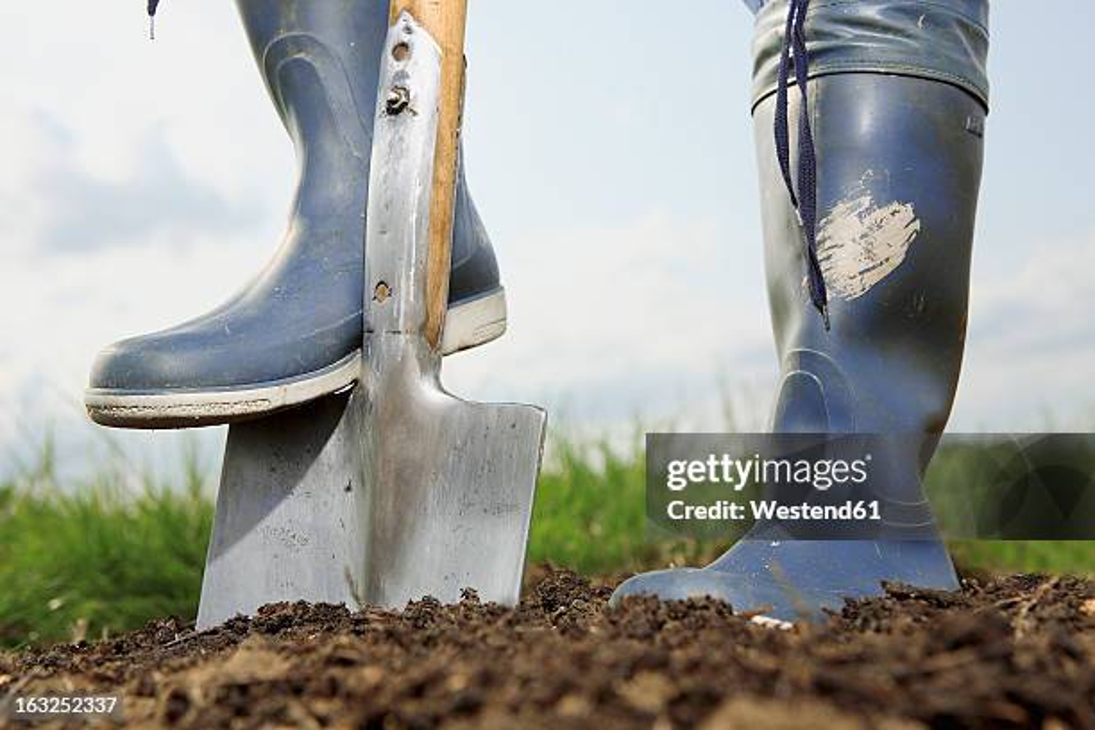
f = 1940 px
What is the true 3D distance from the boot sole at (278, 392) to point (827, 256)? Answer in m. It's about 0.37 m.
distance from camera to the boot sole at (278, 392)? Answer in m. Close to 1.28 m.
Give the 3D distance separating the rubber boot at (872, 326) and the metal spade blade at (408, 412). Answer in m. 0.31 m
